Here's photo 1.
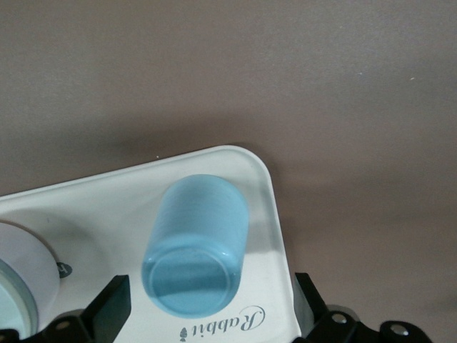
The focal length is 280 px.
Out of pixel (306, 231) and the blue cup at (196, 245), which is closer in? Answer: The blue cup at (196, 245).
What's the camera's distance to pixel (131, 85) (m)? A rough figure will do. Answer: 0.20 meters.
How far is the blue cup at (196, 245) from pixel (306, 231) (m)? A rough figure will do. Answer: 0.13 meters.
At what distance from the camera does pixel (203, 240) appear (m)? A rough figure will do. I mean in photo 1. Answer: 0.14 meters.
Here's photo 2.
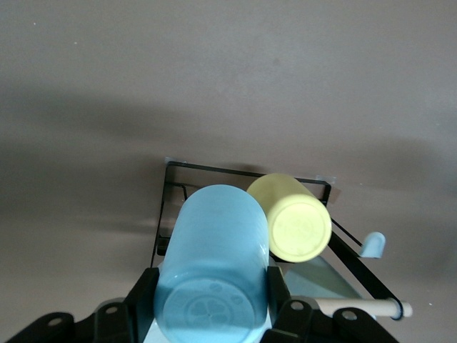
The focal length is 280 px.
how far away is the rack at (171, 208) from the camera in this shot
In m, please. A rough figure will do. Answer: 0.37 meters.
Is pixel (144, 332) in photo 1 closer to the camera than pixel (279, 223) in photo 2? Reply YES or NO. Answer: NO.
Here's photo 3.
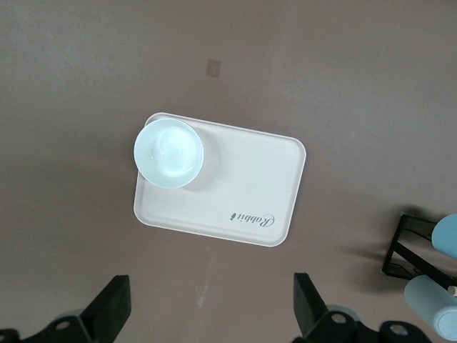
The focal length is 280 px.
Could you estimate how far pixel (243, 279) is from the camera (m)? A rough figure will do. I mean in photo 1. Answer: 0.25 meters.
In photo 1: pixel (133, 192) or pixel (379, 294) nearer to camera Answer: Pixel (133, 192).
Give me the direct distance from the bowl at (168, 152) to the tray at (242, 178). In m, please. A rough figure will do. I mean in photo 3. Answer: 0.15 meters.
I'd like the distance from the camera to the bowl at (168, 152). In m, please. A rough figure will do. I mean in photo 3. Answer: 0.51 meters.
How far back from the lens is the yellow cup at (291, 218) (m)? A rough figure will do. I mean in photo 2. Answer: 0.22 meters.
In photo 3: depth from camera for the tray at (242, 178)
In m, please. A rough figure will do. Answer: 0.54 meters.
